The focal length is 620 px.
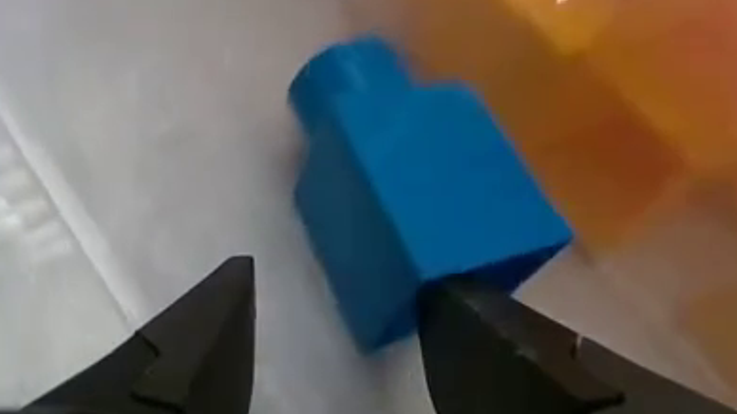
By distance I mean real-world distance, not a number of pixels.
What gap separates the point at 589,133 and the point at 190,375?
0.324ft

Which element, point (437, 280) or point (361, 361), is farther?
point (361, 361)

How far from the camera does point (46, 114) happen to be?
128 mm

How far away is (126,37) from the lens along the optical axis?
14.8 cm

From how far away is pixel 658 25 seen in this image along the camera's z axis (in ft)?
0.377

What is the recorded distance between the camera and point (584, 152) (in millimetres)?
135

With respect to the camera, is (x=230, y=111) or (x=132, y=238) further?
(x=230, y=111)

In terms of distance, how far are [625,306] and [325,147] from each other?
0.077m

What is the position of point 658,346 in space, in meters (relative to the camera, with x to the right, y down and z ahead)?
(0.060, 0.029, 0.140)

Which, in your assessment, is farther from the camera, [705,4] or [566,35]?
[566,35]

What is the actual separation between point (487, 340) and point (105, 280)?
71 mm

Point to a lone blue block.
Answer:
[424, 190]

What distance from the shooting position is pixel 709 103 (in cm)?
11.4

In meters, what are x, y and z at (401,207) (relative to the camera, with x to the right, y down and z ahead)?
(0.005, 0.000, 0.100)

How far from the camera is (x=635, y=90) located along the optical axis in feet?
0.400

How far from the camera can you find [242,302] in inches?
3.40

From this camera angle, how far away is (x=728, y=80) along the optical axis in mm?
110

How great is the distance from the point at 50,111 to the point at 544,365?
0.371 ft
